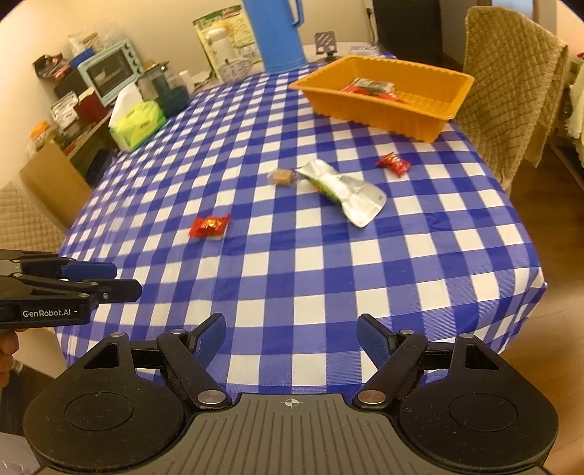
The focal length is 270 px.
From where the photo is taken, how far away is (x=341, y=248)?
0.895ft

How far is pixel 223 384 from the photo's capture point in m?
0.22

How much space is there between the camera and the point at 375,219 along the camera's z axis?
28.3 centimetres

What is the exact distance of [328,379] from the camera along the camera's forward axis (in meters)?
0.20

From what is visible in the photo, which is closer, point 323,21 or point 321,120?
point 321,120

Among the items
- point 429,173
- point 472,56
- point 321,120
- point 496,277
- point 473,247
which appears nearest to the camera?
point 496,277

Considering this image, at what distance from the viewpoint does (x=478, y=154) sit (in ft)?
1.02

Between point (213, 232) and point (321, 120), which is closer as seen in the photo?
point (213, 232)

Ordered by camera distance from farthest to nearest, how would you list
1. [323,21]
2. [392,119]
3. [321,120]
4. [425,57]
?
[323,21] → [425,57] → [321,120] → [392,119]

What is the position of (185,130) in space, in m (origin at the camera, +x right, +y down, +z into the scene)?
(-0.246, -0.284, 0.558)

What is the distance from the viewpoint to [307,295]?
0.824 feet

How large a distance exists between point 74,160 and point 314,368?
1.57 meters

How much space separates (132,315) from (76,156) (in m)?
1.37

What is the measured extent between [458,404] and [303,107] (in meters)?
0.53

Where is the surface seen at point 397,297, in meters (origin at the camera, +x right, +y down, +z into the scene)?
(0.094, 0.040, 0.227)

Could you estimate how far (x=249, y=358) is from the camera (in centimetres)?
22.7

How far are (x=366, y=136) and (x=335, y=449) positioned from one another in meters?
0.41

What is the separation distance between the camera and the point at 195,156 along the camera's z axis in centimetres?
46.7

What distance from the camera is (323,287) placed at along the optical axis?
0.25 m

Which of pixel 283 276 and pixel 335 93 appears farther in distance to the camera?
pixel 335 93

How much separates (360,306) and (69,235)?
1.996 feet

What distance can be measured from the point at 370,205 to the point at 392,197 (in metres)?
0.04

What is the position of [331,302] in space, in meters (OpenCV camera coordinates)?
(0.036, 0.045, 0.241)
